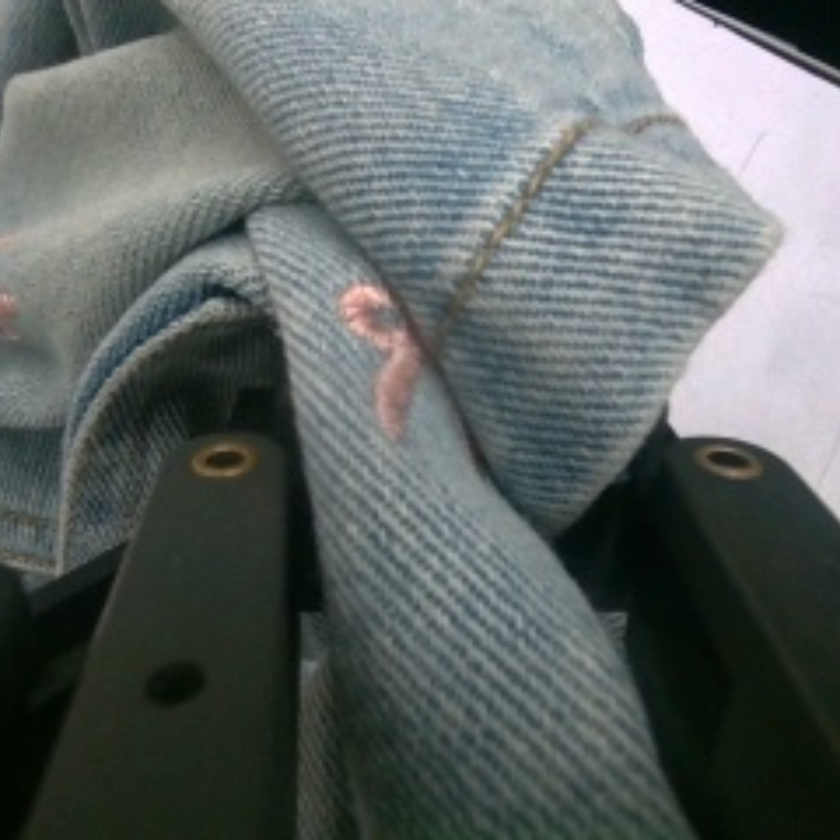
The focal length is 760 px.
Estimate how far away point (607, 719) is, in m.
0.06
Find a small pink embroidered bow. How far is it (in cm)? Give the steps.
Position in the image: (365, 306)
Opposite edges: (364, 285), (408, 411)
Size in the image = √((408 − 364)² + (411 − 285)²) = 133 px
True size ≈ 1.5 cm
Distance from the camera = focal length × true size / size in the image = 760 × 1.5 / 133 = 8.6 cm
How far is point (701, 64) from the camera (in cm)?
40.9
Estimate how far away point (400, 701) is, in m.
0.07
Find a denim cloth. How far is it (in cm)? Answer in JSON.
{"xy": [383, 204], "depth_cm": 7.9}
